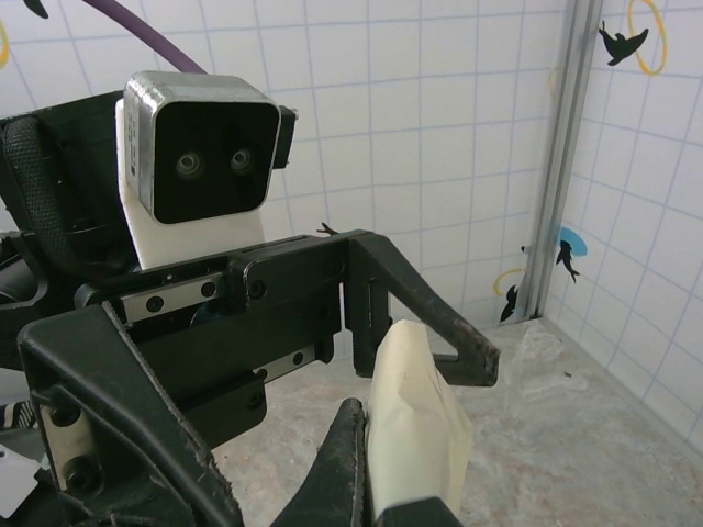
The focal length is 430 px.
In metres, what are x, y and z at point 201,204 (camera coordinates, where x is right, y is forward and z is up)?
(-0.052, 0.146, 0.020)

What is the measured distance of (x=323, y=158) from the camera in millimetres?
644

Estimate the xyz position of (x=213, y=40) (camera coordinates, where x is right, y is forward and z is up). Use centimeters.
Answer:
(-17.9, 53.8, 28.3)

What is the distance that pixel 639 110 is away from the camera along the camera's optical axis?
23.02 inches

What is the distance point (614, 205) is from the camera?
654mm

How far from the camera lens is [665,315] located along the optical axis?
1.974 ft

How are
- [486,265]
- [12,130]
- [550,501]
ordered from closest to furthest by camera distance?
1. [12,130]
2. [550,501]
3. [486,265]

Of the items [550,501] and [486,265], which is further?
[486,265]

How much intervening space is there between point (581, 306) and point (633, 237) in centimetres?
17.4

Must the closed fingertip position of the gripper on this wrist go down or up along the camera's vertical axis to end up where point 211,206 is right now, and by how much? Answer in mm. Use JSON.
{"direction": "up", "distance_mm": 55}

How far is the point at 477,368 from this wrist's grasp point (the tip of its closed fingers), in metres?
0.071

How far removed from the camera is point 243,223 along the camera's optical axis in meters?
0.164

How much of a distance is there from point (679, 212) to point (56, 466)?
0.680 meters

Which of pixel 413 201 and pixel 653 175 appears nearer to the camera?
pixel 653 175

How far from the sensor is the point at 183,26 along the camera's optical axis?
0.523 metres

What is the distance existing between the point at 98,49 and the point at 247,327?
518mm

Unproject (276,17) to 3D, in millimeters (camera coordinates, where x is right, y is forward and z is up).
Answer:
(-101, 544, 315)

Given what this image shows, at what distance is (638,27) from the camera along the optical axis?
564mm

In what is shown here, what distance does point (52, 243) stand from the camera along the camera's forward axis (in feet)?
0.565

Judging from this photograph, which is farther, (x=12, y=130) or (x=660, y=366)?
(x=660, y=366)

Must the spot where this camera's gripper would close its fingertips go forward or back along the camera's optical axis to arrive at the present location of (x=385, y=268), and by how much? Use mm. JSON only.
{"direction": "forward", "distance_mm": 77}

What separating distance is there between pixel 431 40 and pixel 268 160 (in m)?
0.549

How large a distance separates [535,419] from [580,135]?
0.455 metres

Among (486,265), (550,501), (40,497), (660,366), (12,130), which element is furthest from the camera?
(486,265)

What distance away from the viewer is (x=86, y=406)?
10.3cm

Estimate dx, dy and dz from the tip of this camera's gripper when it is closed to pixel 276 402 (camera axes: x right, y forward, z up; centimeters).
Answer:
(-12.8, 58.4, -18.4)

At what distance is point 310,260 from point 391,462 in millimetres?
115
